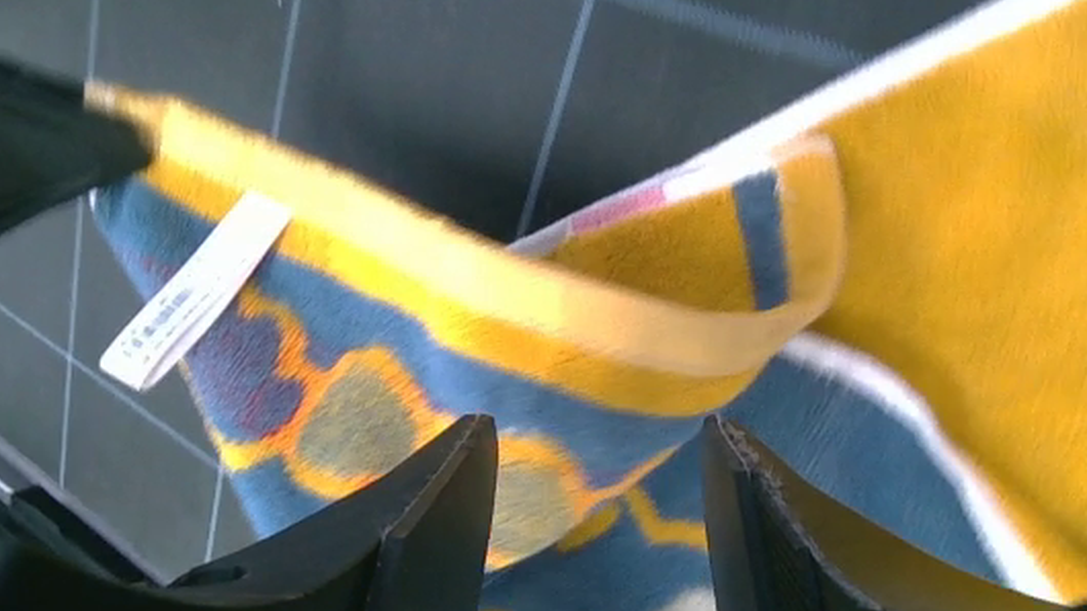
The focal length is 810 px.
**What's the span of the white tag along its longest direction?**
approx. 5.5 cm

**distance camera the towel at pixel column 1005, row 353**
approx. 17.7 cm

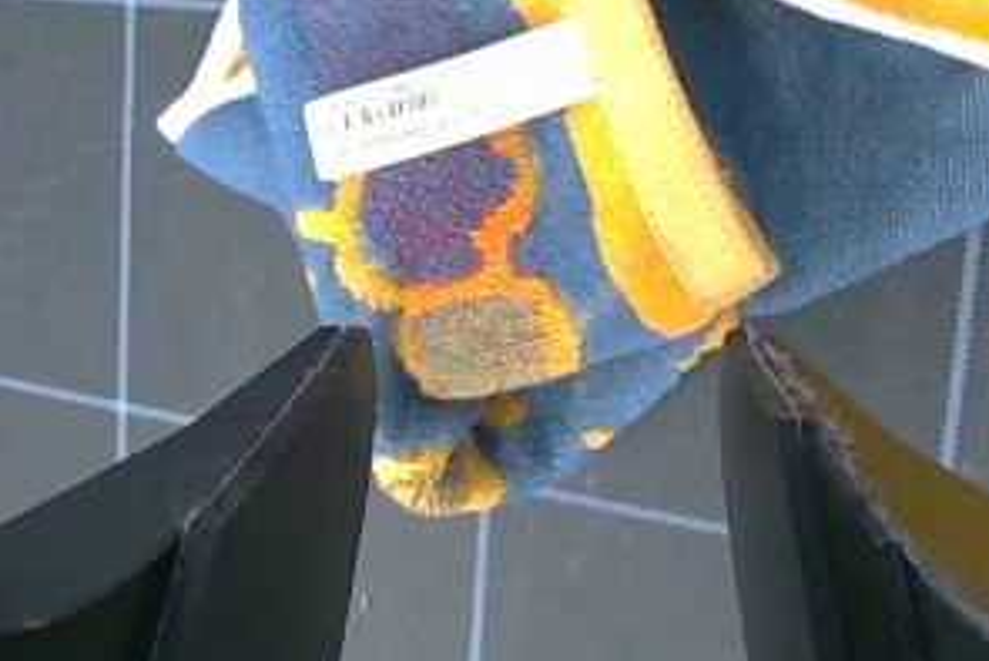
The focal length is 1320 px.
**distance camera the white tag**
approx. 23.4 cm

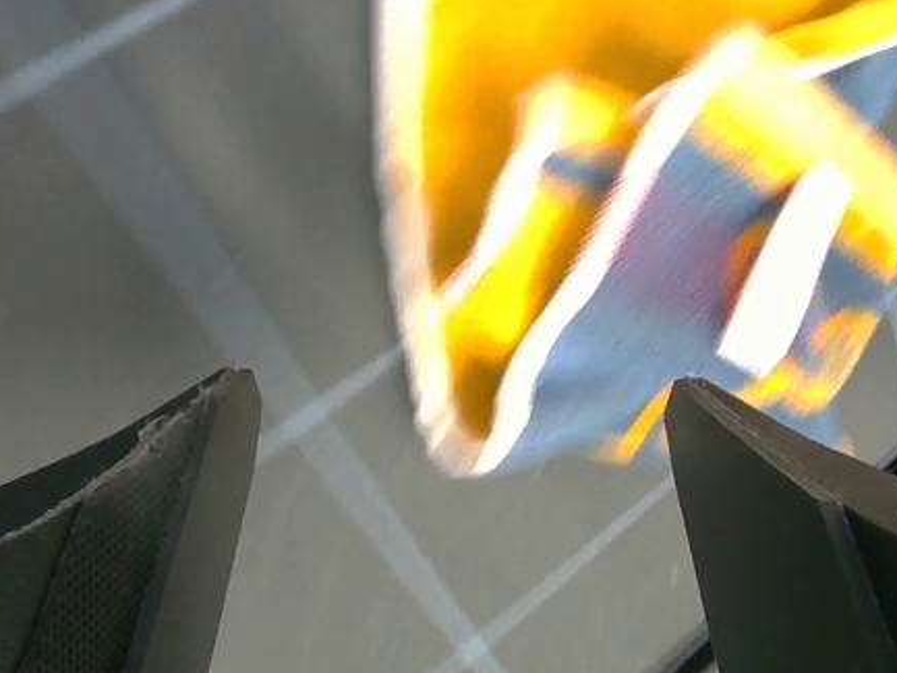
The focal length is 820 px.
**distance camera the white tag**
approx. 20.7 cm

